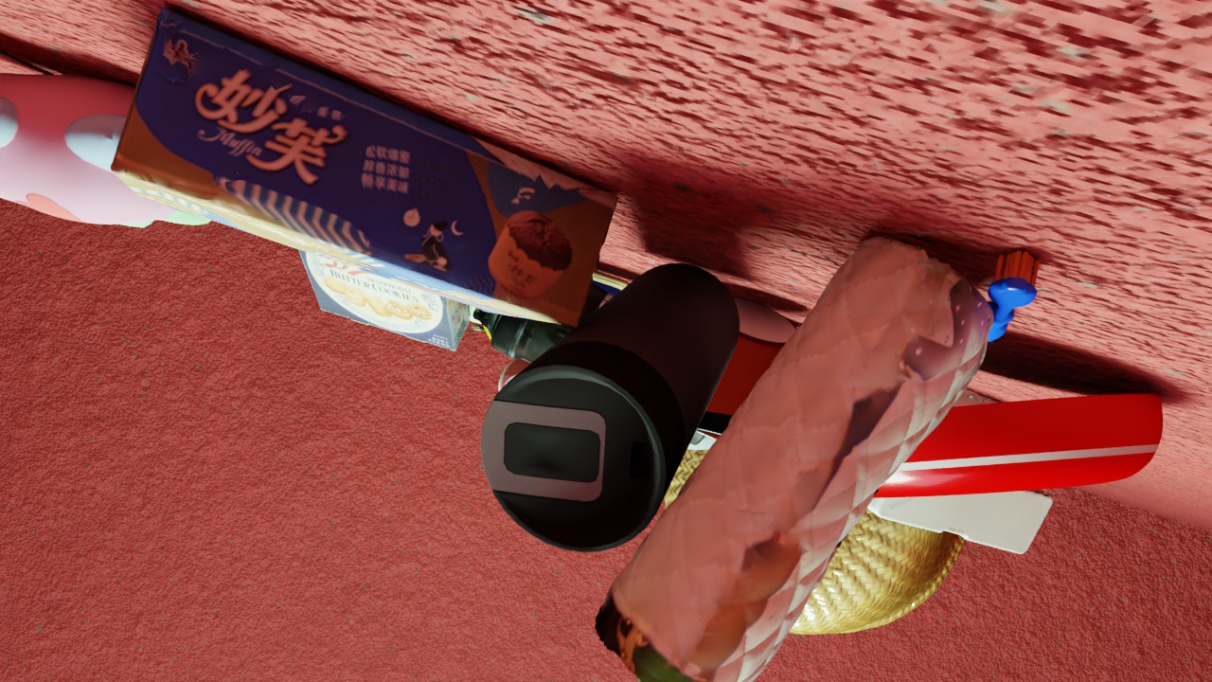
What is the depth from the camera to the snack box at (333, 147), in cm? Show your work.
Edge pixels: (134, 93), (595, 265)
True size parallel to the image plane ~ 24.6 cm
Size in the image = sqrt((595 - 134)**2 + (265 - 93)**2) = 492 px
Focal length ~ 870 px
Distance from the camera = focal length * true size / size in the image = 870 * 24.6 / 492 = 43.5 cm
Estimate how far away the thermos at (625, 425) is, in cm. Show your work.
Edge pixels: (685, 263), (550, 544)
True size parallel to the image plane ~ 16.6 cm
Size in the image = sqrt((685 - 550)**2 + (544 - 263)**2) = 312 px
Distance from the camera = focal length * true size / size in the image = 870 * 16.6 / 312 = 46.3 cm
